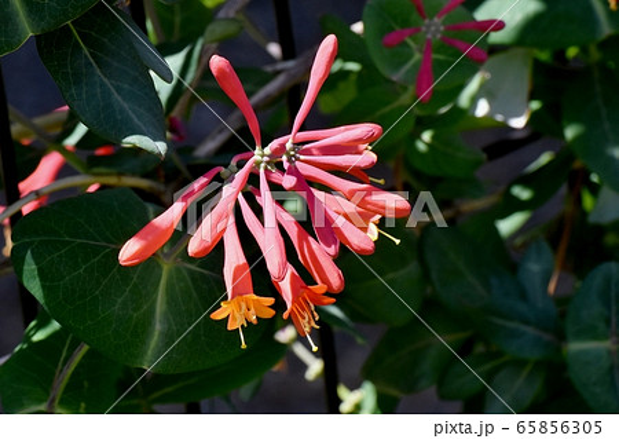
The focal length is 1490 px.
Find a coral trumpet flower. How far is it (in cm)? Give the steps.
Pixel: (240, 288)
Opposite edges: (230, 215), (245, 347)
Apparent size = √((245 - 230)² + (347 - 215)²) = 133 px
Physical size ≈ 3.9 cm
Distance from the camera = focal length × physical size / apparent size = 1490 × 3.9 / 133 = 43.7 cm
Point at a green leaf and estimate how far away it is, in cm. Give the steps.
Pixel: (125, 293)
Opposite edges: (21, 222), (241, 357)
Apparent size = √((241 - 21)² + (357 - 222)²) = 258 px
Physical size ≈ 8.5 cm
Distance from the camera = focal length × physical size / apparent size = 1490 × 8.5 / 258 = 49.1 cm
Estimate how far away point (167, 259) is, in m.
0.498
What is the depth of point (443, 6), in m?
0.557
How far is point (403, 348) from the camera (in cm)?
62.8
